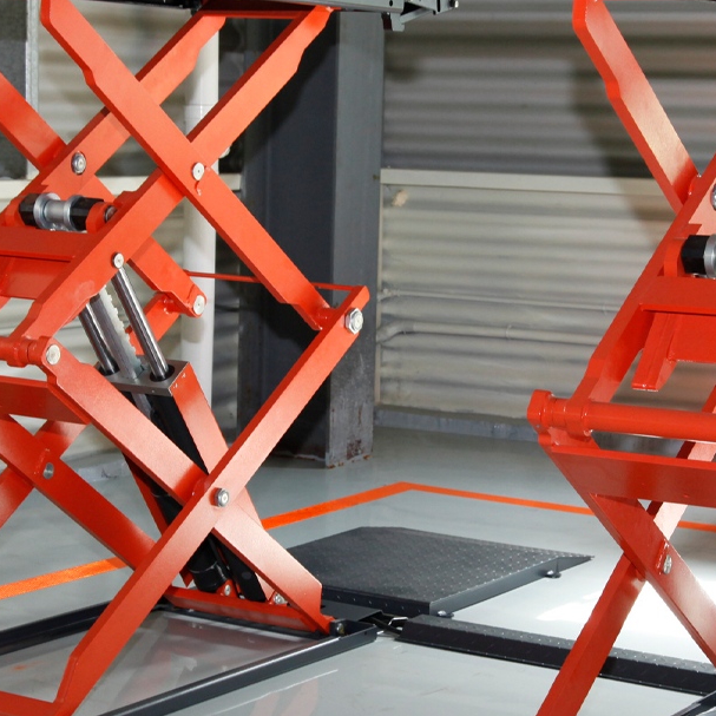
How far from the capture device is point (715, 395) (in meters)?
3.93

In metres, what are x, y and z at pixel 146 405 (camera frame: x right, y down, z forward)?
(-0.61, 0.14, 5.06)

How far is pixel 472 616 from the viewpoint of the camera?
5.37m

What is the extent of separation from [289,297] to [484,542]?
1.82 meters

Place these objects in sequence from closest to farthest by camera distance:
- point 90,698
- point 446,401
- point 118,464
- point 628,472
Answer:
1. point 628,472
2. point 90,698
3. point 118,464
4. point 446,401

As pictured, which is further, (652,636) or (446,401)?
(446,401)

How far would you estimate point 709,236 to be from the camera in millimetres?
3507

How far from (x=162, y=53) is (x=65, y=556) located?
2.25 meters

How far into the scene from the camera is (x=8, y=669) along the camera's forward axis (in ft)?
15.5

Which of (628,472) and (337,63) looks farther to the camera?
(337,63)

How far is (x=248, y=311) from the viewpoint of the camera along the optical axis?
789cm

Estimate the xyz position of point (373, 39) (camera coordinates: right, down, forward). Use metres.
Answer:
(0.07, -1.38, 7.64)

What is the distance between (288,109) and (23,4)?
4.33 ft

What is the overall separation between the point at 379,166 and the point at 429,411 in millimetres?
1570

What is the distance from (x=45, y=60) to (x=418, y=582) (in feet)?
9.41

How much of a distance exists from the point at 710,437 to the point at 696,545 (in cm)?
329

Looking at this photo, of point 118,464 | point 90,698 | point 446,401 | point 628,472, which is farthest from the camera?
point 446,401

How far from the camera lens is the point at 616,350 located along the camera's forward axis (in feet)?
11.2

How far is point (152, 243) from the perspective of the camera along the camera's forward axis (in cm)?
450

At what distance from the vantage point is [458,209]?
343 inches

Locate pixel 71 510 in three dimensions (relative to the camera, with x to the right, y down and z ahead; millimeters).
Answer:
(-732, 389, 4504)

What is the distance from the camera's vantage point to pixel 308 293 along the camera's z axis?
4.76 metres
